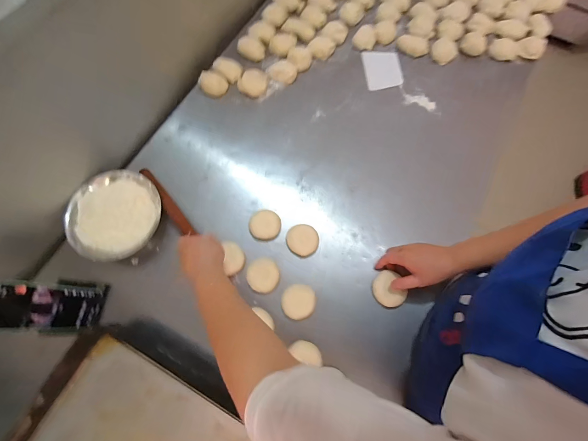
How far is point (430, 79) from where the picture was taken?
718 mm

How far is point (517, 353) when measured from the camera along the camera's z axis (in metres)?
0.193

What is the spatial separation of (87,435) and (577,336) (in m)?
0.650

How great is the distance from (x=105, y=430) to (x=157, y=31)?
801mm

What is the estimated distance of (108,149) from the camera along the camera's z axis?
2.340 feet

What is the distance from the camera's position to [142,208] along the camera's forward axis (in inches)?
23.33

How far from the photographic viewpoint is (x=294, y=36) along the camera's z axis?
2.454 feet

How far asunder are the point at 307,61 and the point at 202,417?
842 mm

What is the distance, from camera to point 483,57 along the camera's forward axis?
2.467 ft

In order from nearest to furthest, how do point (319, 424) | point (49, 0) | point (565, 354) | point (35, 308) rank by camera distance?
1. point (565, 354)
2. point (319, 424)
3. point (35, 308)
4. point (49, 0)

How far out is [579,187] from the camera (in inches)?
54.40

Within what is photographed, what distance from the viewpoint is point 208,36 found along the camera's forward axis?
71.6cm

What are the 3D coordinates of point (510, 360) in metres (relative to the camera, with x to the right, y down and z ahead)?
(0.158, 0.103, 0.195)

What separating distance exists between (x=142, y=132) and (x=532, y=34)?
1146 millimetres

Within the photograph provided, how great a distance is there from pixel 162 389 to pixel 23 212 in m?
0.518

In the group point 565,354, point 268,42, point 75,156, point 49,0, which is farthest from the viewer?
point 268,42

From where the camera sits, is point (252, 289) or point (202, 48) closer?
point (252, 289)

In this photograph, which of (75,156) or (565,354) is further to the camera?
(75,156)

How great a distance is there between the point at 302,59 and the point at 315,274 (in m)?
0.574

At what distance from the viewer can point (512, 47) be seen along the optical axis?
74.5 cm

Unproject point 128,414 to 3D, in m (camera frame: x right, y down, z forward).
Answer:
(-0.281, 0.331, 0.453)

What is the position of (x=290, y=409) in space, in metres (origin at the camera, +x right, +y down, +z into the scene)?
(-0.003, 0.161, 0.227)

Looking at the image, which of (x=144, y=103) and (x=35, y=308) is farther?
(x=144, y=103)
